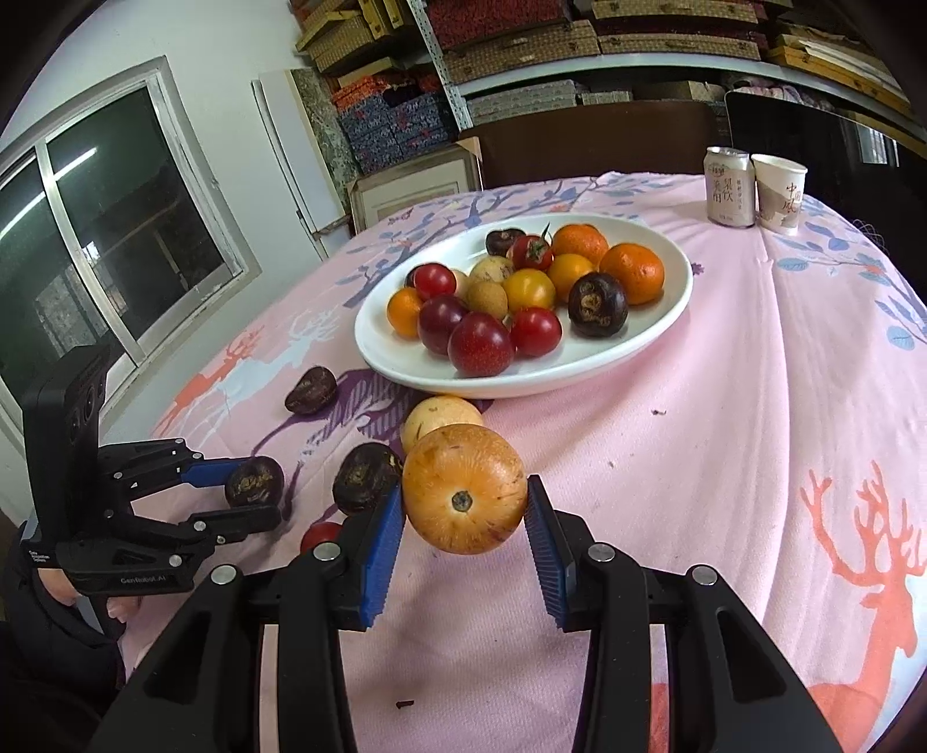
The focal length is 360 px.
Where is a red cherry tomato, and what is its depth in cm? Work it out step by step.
Location: (433, 281)
Edge pixels: (414, 285), (454, 275)
Size in the image = sqrt((454 - 414)^2 + (285 - 275)^2) = 41 px
True size ≈ 2.9 cm
Distance = focal length * true size / size in the image = 360 * 2.9 / 41 = 25.5 cm
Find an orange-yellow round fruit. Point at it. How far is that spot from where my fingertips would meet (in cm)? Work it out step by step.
Where the fingertips would meet: at (469, 493), depth ≈ 12.9 cm
Orange-yellow round fruit: at (464, 485), depth ≈ 10.3 cm
Forward = object depth - fingertip depth = 10.3 - 12.9 = -2.6 cm
Right of the fingertips ≈ -0.1 cm
Down from the fingertips ≈ -1.0 cm
Total distance = sqrt(forward^2 + right^2 + down^2) = sqrt((-2.6)^2 + (-0.1)^2 + (-1.0)^2) = 2.8 cm
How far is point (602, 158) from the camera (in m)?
0.90
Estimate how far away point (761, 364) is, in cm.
15.8
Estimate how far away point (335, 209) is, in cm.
139.7
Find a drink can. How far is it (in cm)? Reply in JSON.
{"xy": [729, 168], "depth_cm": 24.6}
